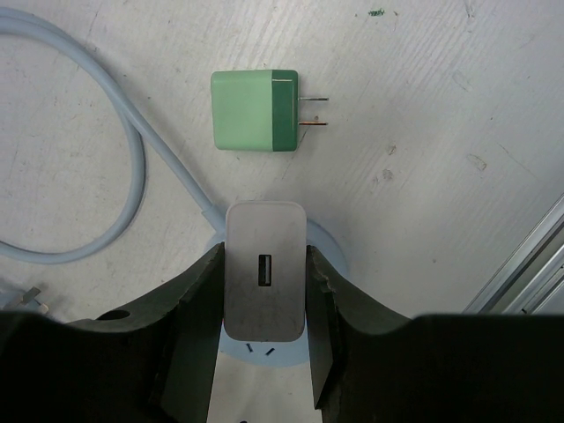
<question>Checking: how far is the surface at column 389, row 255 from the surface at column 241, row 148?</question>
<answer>12.0 cm.</answer>
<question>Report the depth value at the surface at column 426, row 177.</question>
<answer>21.0 cm.</answer>
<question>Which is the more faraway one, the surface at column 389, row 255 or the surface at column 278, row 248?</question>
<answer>The surface at column 389, row 255.</answer>
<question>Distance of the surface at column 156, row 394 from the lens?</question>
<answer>6.6 cm.</answer>
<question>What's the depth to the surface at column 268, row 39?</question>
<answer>18.8 cm.</answer>
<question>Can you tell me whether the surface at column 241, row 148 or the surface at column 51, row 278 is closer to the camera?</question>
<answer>The surface at column 241, row 148.</answer>
